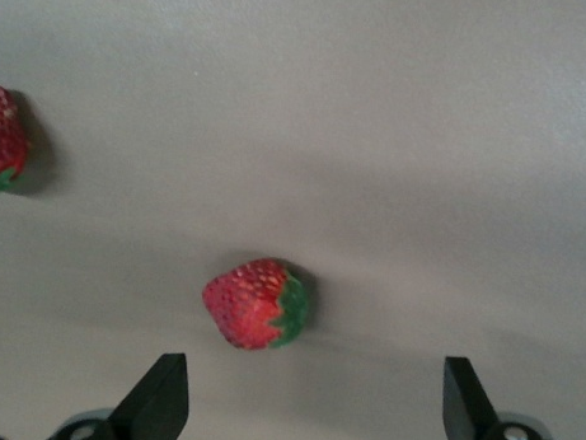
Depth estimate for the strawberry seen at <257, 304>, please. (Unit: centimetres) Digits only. 17.0
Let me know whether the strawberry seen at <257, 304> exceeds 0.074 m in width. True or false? false
